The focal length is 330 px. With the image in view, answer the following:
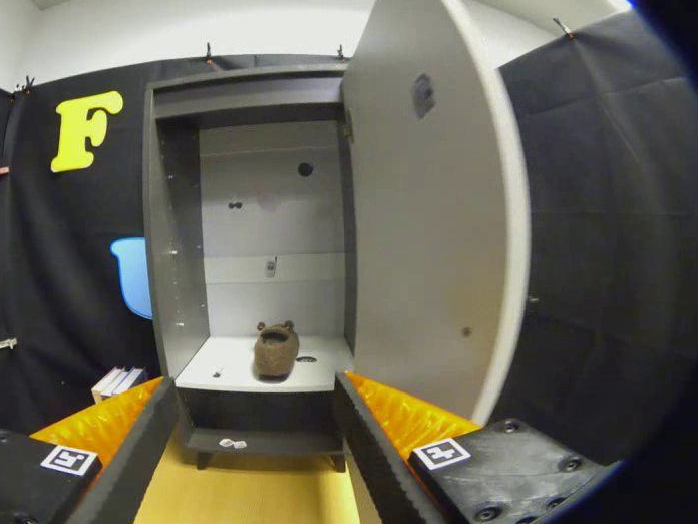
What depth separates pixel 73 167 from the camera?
0.711 metres

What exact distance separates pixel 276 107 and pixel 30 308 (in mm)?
1005

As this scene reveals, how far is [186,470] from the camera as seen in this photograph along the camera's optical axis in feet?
1.819

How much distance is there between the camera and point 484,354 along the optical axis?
19.9 centimetres

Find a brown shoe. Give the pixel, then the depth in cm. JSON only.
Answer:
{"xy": [275, 349], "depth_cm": 55.1}

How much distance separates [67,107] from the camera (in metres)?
0.673

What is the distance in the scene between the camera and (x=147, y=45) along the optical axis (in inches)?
30.46

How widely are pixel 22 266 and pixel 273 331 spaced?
2.827ft

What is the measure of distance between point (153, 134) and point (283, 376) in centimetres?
55.6

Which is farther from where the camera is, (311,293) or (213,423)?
(311,293)

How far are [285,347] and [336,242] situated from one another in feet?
1.125

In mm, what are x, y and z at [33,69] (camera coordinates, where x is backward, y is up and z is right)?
(-613, 909, -1186)

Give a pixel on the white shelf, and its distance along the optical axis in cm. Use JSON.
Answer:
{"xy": [228, 369], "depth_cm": 57.6}

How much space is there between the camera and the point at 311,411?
0.723m

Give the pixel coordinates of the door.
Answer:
[433, 199]

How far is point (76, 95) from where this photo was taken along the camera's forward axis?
68.1 cm

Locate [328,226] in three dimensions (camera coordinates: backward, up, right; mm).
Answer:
(-796, 99, -49)

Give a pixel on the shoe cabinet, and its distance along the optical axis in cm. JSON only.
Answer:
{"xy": [176, 269], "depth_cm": 56.2}

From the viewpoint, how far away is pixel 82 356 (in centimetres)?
75.5

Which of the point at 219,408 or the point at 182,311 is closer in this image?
the point at 182,311

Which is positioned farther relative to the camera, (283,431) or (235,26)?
(235,26)
